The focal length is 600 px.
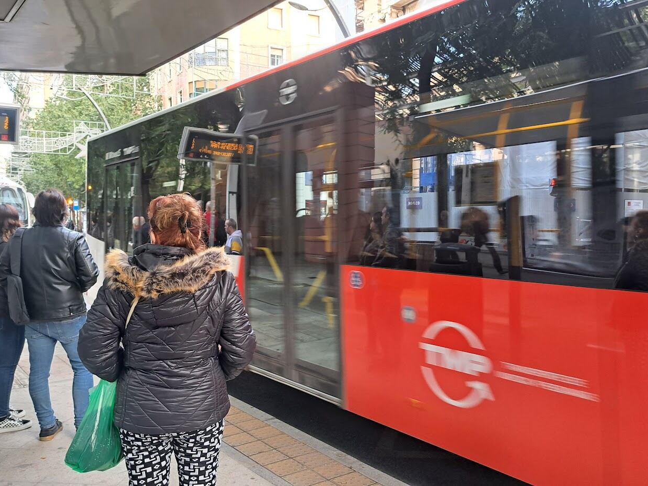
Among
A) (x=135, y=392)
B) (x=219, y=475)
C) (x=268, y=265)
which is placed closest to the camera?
(x=135, y=392)

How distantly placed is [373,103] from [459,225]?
127 cm

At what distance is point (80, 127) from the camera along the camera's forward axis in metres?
37.7

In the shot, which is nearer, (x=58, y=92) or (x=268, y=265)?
(x=268, y=265)

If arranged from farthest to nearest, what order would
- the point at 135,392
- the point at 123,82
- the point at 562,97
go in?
the point at 123,82
the point at 562,97
the point at 135,392

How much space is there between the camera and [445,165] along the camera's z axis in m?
3.86

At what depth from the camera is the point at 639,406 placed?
9.51 feet

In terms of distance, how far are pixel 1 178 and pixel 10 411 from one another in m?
21.9

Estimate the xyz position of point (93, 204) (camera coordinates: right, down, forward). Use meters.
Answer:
(-4.21, -0.71, 11.03)

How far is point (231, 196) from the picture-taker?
6.44m

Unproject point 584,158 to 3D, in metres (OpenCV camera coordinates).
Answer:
(1.38, -0.45, 3.13)

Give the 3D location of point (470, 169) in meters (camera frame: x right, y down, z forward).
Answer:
(0.91, -0.46, 3.70)

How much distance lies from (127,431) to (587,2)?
122 inches

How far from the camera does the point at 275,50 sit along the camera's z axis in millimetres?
47259

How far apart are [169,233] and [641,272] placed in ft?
7.43

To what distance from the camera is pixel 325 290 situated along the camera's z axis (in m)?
5.04

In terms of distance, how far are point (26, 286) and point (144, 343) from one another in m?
2.39

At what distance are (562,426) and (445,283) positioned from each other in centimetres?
109

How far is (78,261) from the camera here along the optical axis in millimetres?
4537

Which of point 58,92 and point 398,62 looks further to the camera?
point 58,92

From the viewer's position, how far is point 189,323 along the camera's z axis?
2571mm

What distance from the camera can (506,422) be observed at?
3507 millimetres

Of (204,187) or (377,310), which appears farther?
(204,187)
